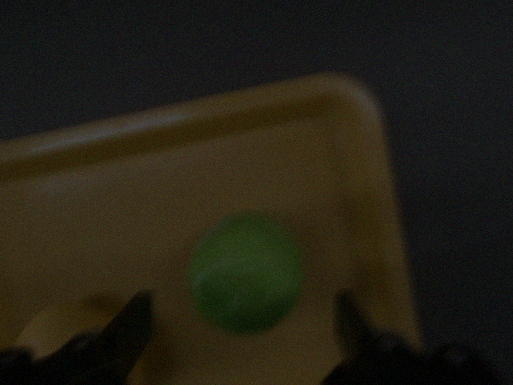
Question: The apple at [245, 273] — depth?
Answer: 0.178 meters

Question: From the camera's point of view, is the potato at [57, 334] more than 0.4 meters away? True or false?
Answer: false

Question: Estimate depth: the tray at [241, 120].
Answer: 0.220 meters

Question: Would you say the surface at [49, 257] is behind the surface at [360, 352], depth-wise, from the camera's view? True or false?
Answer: true

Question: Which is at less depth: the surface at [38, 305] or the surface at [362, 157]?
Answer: the surface at [362, 157]

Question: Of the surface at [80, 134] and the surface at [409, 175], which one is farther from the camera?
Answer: the surface at [409, 175]

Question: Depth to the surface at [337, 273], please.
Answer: 0.246 meters

